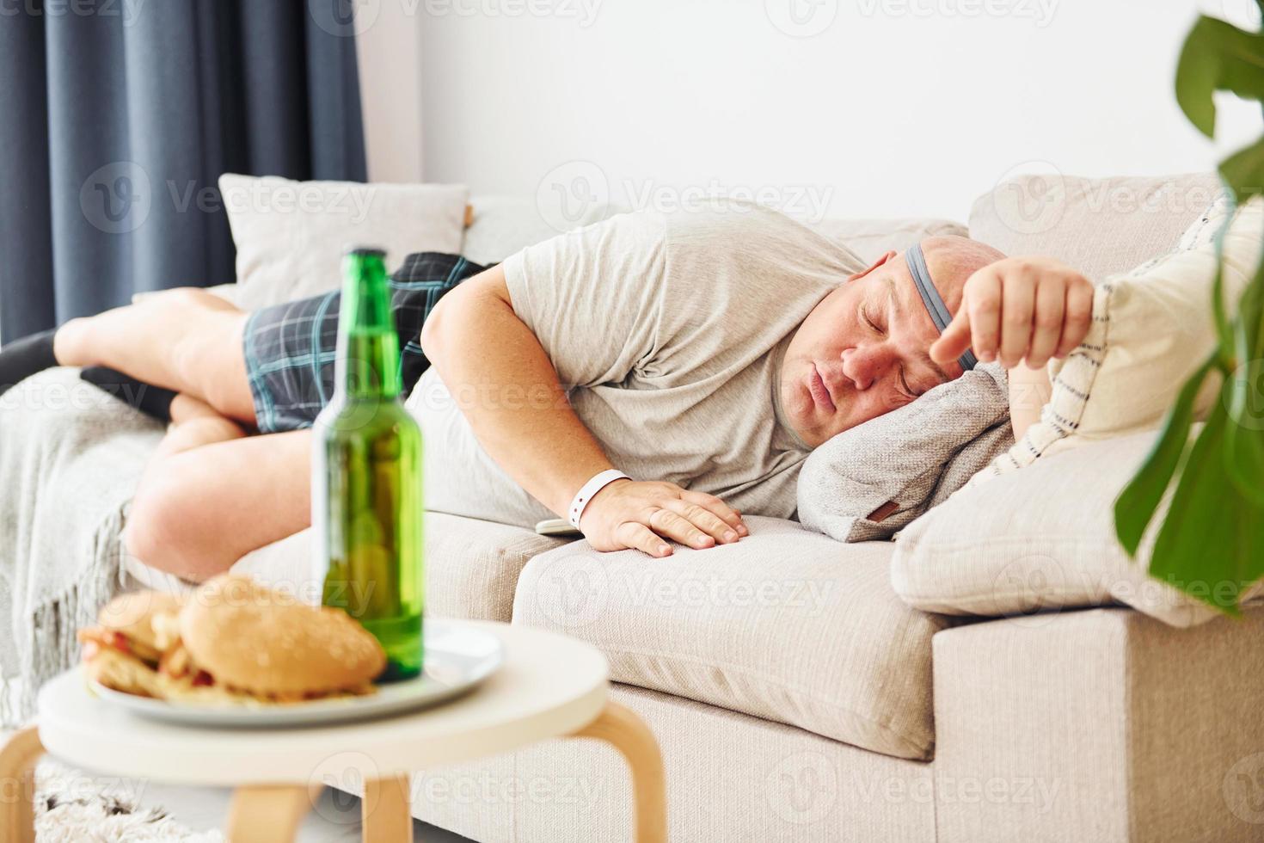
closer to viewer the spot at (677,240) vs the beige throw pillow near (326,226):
spot at (677,240)
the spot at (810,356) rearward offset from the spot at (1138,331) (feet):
1.7
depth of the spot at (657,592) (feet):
6.9
